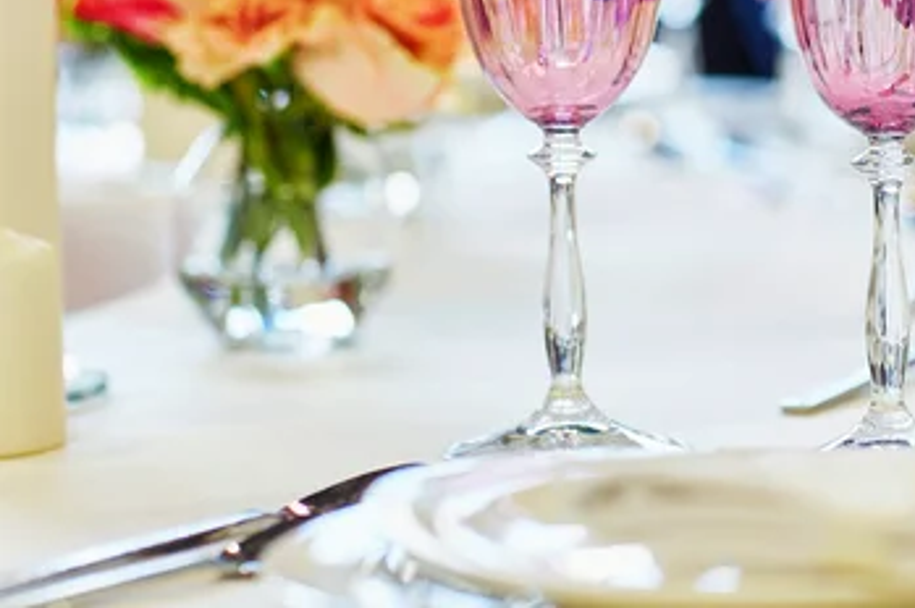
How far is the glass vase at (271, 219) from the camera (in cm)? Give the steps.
Endpoints: (284, 84), (284, 353)
Real span ≈ 9.6 cm
Span in pixels = 353 − 84 = 269 px
Focal length ≈ 4210 px
Distance from the camera = focal length × real span ÷ span in pixels = 4210 × 9.6 ÷ 269 = 150.2 cm
